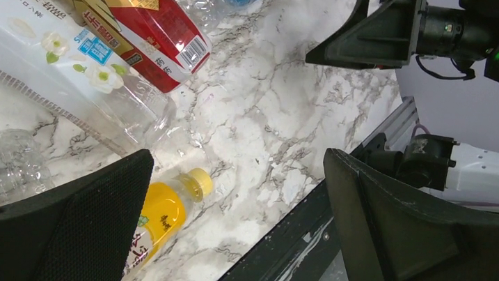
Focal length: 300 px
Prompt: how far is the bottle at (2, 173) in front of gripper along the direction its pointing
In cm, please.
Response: 1.6 cm.

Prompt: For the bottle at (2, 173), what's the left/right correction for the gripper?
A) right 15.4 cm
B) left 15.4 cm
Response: B

